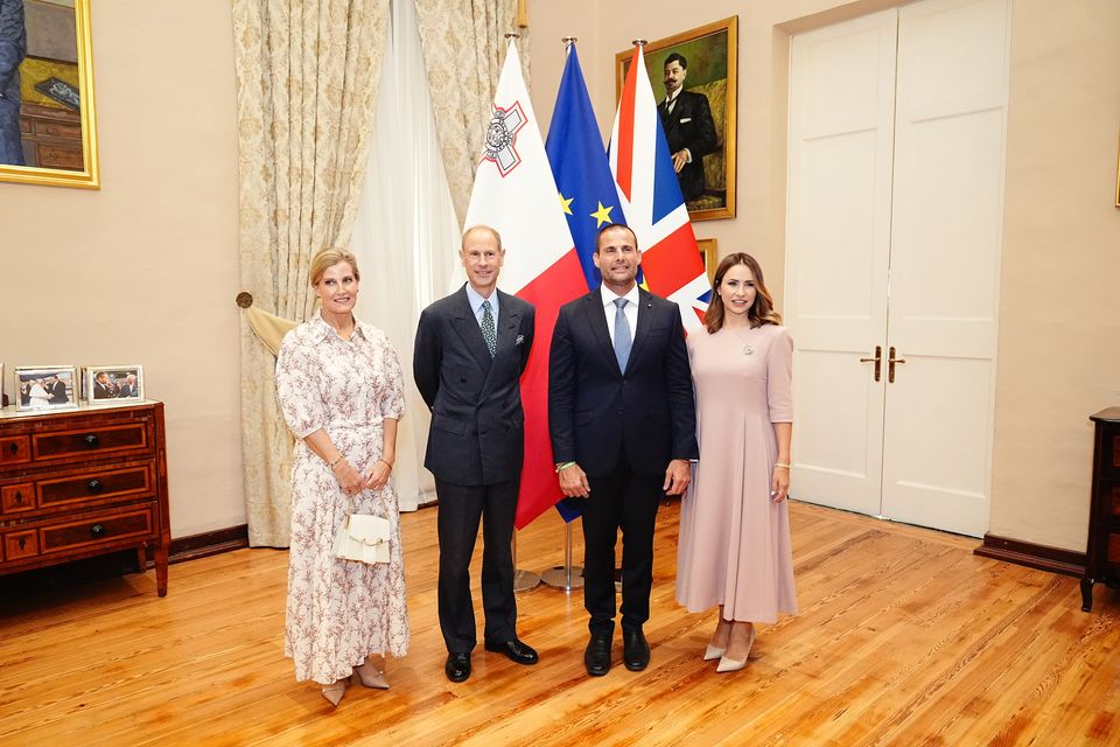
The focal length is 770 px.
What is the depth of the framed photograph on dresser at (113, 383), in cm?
354.9
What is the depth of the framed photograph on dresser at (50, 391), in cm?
336.3
